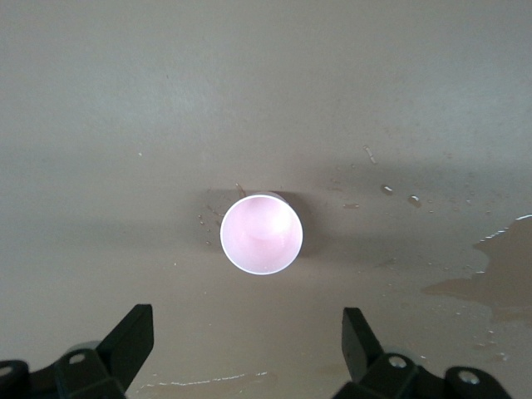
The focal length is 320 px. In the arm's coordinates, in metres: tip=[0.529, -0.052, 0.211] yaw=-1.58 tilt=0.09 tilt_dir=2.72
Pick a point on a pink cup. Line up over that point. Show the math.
Pink cup: pixel (261, 232)
Where the gripper would land: (266, 224)
Offset right in the image ~ -0.006 m
Offset up in the image ~ -0.010 m
Image right, in the arm's axes = (cos(yaw), sin(yaw)) = (cos(-1.58), sin(-1.58)) = (-0.009, -1.000)
Image up, in the arm's axes = (-sin(yaw), cos(yaw)) = (1.000, -0.009)
Move = offset right * image right + offset up * image up = -0.006 * (-0.009, -1.000) + (-0.010) * (1.000, -0.009) = (-0.010, 0.006) m
Target = tip + move = (0.529, -0.052) + (-0.010, 0.006) = (0.519, -0.046) m
Length of the move = sqrt((-0.010)**2 + 0.006**2) = 0.012 m
Lined up already (within 0.02 m)? 0.012 < 0.02, so yes
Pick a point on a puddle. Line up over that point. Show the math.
Puddle: pixel (503, 287)
Where the gripper would land: (266, 224)
Offset right in the image ~ 0.287 m
Offset up in the image ~ -0.083 m
Image right, in the arm's axes = (cos(yaw), sin(yaw)) = (cos(-1.58), sin(-1.58)) = (-0.009, -1.000)
Image up, in the arm's axes = (-sin(yaw), cos(yaw)) = (1.000, -0.009)
Move = offset right * image right + offset up * image up = 0.287 * (-0.009, -1.000) + (-0.083) * (1.000, -0.009) = (-0.086, -0.286) m
Target = tip + move = (0.529, -0.052) + (-0.086, -0.286) = (0.443, -0.338) m
Length of the move = sqrt((-0.086)**2 + (-0.286)**2) = 0.299 m
Lined up already (within 0.02 m)? 0.299 >= 0.02, so no
